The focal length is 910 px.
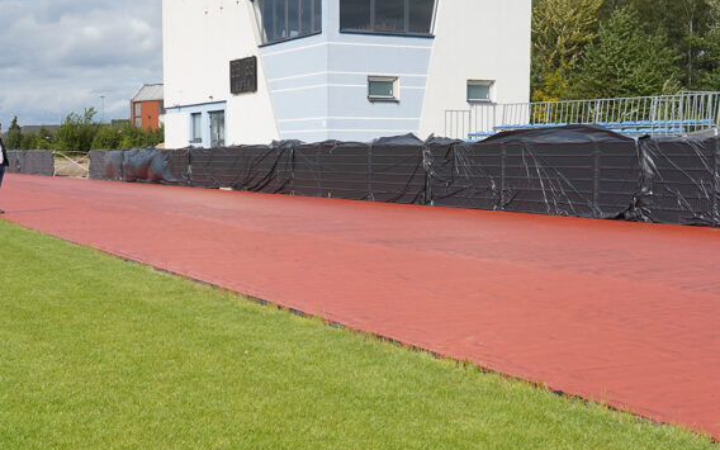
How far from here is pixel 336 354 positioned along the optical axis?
6.58 metres

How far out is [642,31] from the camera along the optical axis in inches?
2786

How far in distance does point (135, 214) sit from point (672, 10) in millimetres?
68010

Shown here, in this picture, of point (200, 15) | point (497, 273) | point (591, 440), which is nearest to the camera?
point (591, 440)

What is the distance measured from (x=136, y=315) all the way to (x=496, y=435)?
14.0 feet

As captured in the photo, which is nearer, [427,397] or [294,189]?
[427,397]

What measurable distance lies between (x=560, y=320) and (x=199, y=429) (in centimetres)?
431

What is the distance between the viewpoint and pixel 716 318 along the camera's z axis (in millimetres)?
8240

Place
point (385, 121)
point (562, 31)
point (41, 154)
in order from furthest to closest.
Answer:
point (562, 31) > point (41, 154) > point (385, 121)

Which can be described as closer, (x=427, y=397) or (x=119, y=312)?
(x=427, y=397)

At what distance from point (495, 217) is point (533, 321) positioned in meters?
12.3

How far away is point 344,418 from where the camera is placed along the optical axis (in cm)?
498

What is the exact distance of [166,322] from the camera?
25.3 ft

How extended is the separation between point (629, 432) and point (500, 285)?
5.28m

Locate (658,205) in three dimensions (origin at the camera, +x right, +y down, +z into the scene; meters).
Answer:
(5.87, -0.36, 18.28)

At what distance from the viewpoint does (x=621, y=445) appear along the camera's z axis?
15.2 feet

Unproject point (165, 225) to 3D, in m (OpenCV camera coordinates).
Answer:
(-3.99, 0.00, 18.49)

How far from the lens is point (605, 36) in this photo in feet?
201

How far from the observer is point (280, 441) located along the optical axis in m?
4.55

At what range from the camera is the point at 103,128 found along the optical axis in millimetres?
65922

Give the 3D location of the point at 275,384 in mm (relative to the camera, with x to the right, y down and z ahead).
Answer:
(-534, 1010, 5683)

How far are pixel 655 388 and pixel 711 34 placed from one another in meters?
71.1

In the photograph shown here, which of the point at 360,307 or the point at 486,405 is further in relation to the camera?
the point at 360,307
